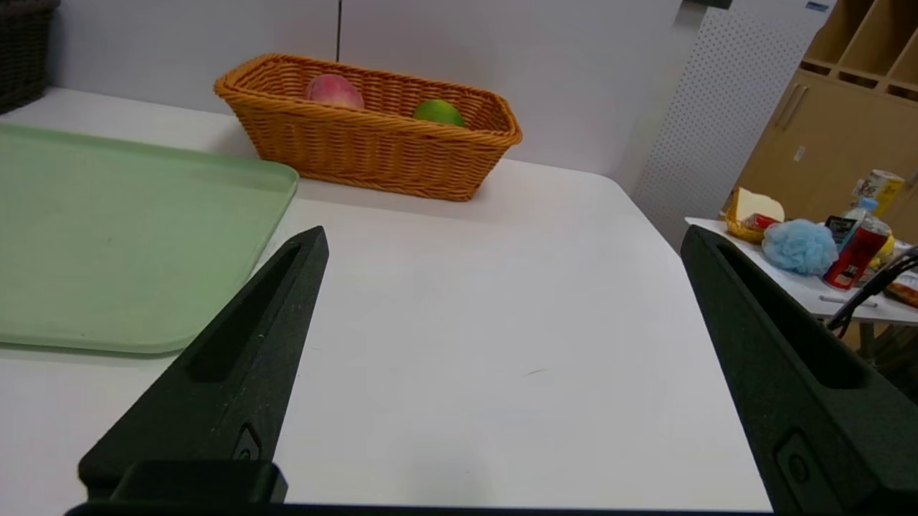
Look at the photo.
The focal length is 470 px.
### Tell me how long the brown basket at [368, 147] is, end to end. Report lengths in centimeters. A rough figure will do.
My estimate is 26cm.

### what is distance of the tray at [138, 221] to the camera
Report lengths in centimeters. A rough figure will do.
Looks like 36cm.

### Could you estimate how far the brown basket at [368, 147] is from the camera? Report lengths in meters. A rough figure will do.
It's about 0.46m away.

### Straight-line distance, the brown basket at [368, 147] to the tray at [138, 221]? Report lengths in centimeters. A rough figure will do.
Looks like 20cm.

